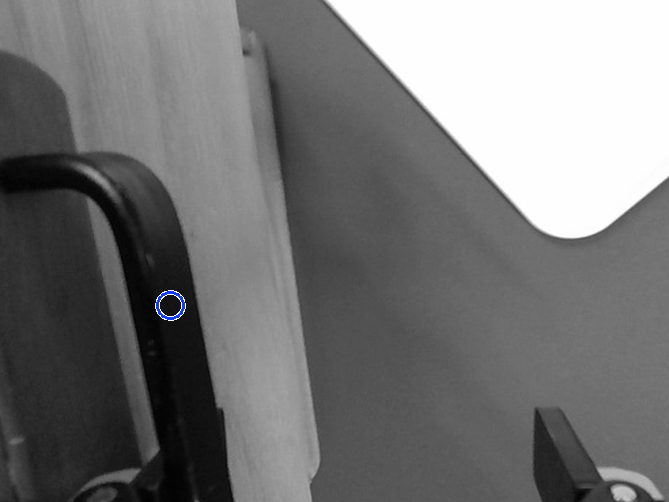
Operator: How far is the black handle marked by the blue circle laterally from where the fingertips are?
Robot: 1.5 inches to the left, roughly.
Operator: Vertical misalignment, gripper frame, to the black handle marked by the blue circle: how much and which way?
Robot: Just 1.8 inches up.
